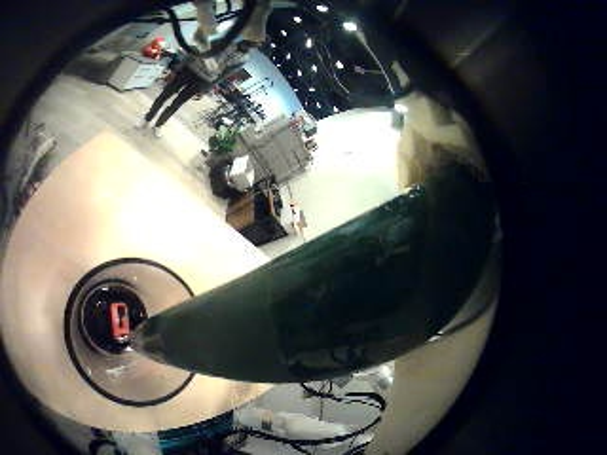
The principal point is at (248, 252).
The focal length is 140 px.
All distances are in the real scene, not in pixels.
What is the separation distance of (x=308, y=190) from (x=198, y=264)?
193.7 centimetres

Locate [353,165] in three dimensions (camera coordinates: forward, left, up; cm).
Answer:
(148.7, -148.7, 120.9)

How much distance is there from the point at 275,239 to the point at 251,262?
3.723 ft

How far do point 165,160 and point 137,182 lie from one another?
1.39 m

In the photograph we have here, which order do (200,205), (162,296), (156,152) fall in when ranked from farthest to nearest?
1. (156,152)
2. (200,205)
3. (162,296)

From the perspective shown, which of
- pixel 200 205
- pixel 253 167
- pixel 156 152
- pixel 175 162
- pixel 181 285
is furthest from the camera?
pixel 253 167

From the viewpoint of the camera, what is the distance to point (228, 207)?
2.03 m

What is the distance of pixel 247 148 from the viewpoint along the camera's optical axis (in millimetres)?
1685

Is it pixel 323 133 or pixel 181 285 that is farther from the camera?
pixel 323 133

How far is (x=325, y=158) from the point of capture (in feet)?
6.09

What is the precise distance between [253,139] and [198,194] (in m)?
1.05

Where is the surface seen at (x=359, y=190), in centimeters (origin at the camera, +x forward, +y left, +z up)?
(133.5, -134.1, 73.9)

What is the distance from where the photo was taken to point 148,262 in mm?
102

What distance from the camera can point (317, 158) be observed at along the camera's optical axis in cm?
195.0

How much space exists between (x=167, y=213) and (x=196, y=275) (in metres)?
0.22

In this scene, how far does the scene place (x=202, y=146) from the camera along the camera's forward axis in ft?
6.37

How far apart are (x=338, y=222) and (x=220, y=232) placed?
1.37 m

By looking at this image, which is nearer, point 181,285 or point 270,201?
point 181,285

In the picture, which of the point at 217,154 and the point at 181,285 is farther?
the point at 217,154

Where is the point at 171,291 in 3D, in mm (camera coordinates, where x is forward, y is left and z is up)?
(135, 79, -41)

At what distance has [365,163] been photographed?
137.8 centimetres

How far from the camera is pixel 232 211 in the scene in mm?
1920

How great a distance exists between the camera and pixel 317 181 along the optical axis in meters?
1.78
